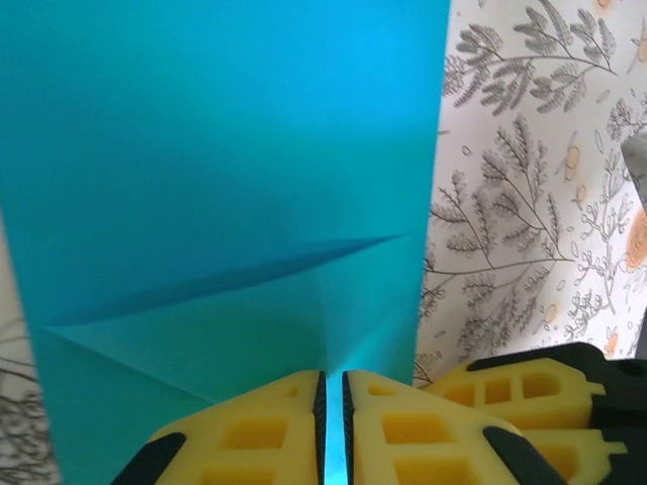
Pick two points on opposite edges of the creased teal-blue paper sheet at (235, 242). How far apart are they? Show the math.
Physical span ≈ 9.6 cm
Endpoints: (9, 242), (424, 242)
Span in pixels = 424 − 9 = 415 px
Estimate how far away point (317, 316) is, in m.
0.10
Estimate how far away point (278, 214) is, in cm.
8.7
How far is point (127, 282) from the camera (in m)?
0.07
